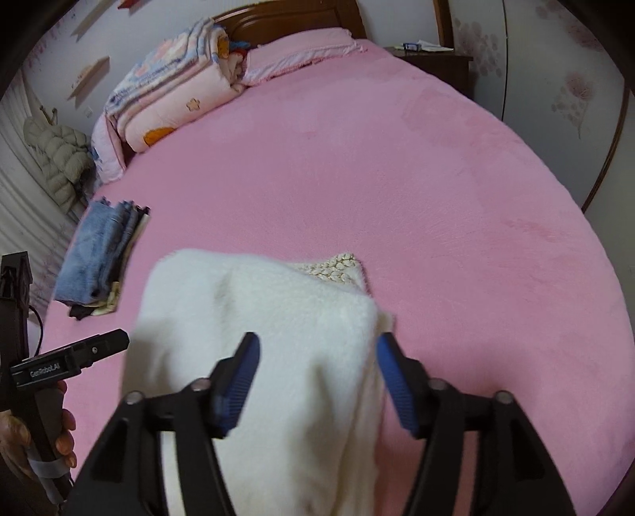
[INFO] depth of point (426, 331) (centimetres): 20.0
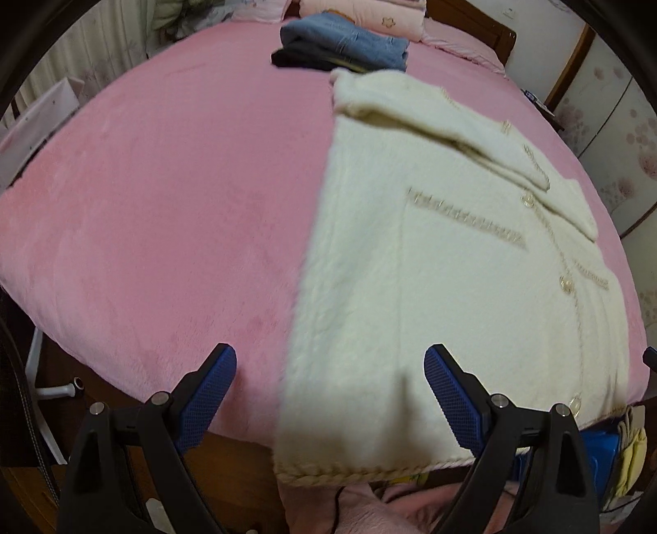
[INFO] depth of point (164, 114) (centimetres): 25.4
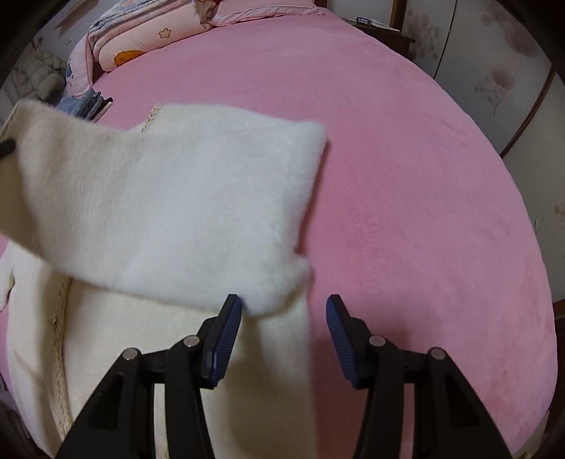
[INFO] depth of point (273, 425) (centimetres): 10.3
